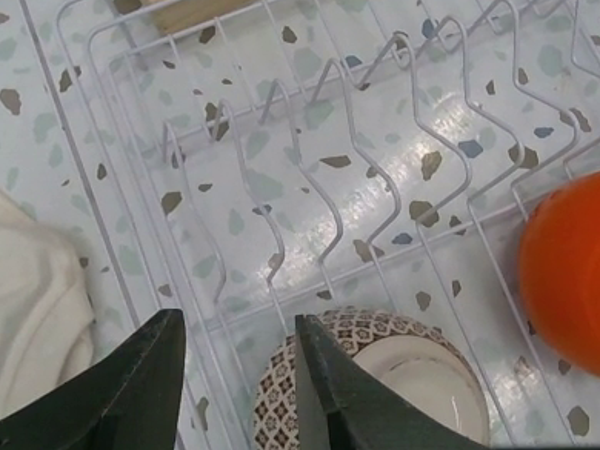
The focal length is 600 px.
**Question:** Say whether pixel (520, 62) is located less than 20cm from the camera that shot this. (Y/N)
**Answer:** N.

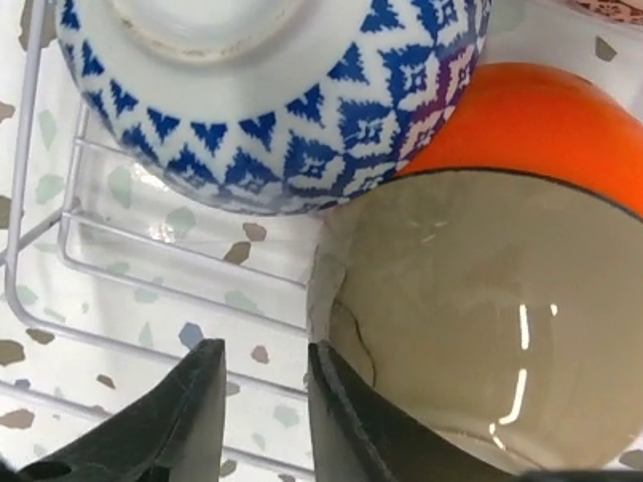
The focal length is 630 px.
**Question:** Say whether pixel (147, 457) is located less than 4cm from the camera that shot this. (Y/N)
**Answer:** N.

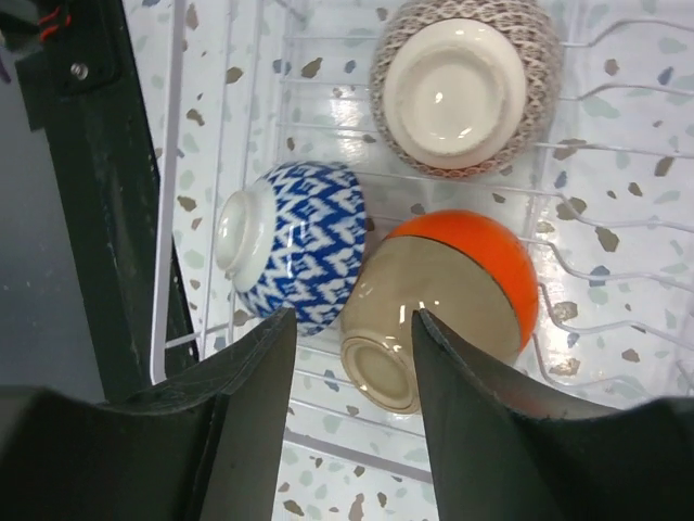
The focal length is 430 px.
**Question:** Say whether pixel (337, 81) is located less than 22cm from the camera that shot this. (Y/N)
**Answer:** N.

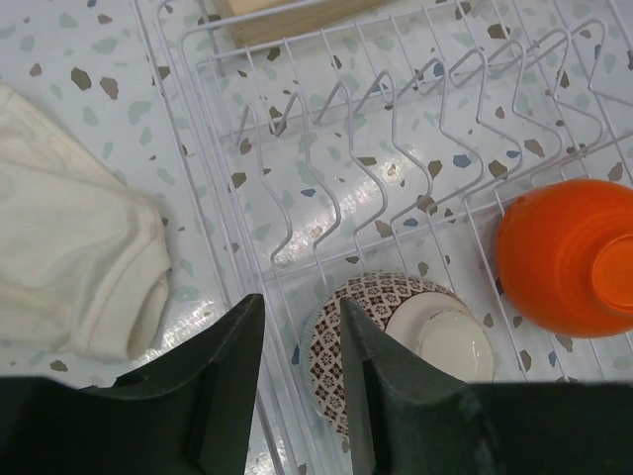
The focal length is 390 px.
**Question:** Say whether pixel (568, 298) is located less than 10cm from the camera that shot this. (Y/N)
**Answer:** N.

